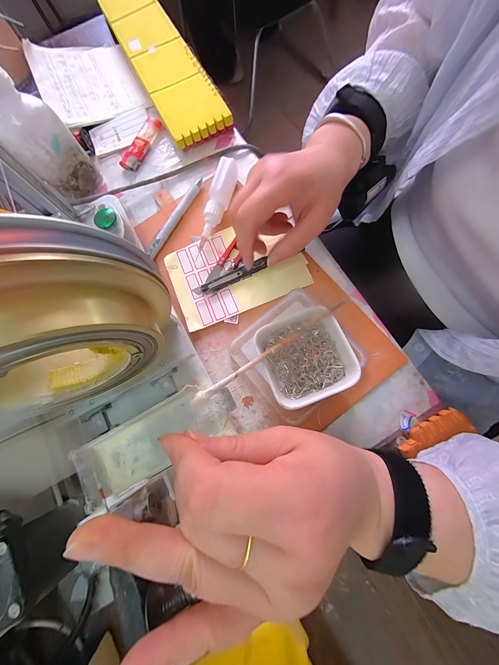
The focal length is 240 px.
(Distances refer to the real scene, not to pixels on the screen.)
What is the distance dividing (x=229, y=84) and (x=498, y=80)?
5.023 feet

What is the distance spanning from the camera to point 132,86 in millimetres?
362

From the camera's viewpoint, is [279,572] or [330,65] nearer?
[279,572]

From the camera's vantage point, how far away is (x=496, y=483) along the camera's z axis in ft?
0.50

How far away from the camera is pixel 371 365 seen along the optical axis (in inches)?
9.82

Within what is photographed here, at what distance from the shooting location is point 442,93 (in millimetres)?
202

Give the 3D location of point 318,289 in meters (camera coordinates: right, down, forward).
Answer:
(0.077, -0.049, 0.273)

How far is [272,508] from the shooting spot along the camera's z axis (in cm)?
9.1

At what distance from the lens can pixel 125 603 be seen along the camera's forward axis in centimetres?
10.4

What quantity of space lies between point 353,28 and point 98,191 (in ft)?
6.25

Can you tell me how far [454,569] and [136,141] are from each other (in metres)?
0.52

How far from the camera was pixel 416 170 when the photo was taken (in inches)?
8.57

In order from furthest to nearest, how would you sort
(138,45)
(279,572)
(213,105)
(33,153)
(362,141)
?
(138,45), (213,105), (33,153), (362,141), (279,572)

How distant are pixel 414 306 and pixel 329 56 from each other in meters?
1.78

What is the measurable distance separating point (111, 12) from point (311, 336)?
57.9 cm

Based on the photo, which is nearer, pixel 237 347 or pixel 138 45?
pixel 237 347

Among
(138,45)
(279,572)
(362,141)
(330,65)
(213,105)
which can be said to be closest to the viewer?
(279,572)

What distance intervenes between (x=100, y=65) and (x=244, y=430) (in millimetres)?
568

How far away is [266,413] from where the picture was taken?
0.25 m

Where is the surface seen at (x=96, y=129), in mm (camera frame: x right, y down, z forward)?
(-221, -292, 350)

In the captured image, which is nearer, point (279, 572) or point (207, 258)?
point (279, 572)

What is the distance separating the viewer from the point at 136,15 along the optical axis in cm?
36.6

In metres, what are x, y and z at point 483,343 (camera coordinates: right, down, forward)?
(0.197, 0.009, 0.204)
